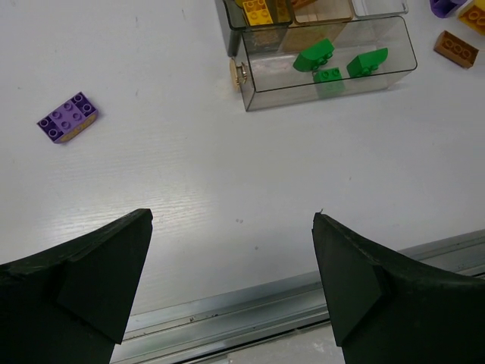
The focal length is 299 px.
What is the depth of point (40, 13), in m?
0.382
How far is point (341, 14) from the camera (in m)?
0.387
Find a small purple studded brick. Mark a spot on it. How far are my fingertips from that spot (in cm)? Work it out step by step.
Where the fingertips would meet: at (230, 218), depth: about 14.9 cm
Small purple studded brick: at (68, 117), depth: about 34.9 cm
Ahead = object depth - fingertip depth = 34.9 - 14.9 = 20.0 cm
Right of the fingertips: about -20.0 cm
Down from the fingertips: about -9.6 cm
Distance = sqrt(ahead^2 + right^2 + down^2) = sqrt(20.0^2 + (-20.0)^2 + (-9.6)^2) = 29.9 cm
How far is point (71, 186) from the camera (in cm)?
35.6
